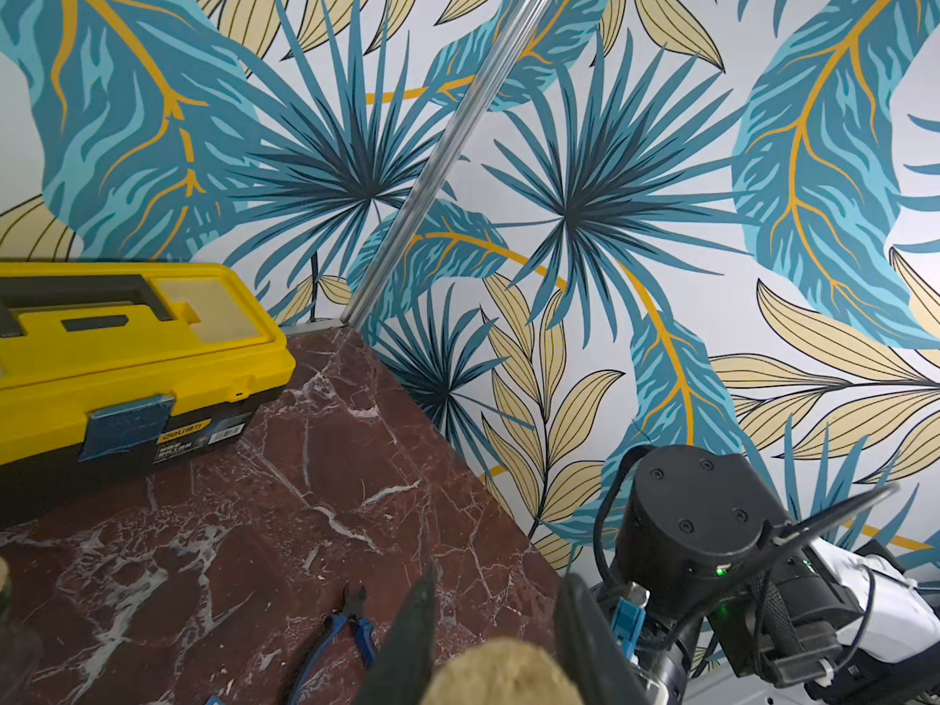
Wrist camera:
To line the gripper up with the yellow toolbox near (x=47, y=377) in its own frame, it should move 14.0 inches left and 3.7 inches down.
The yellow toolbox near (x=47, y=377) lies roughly 17.2 inches from the fingertips.
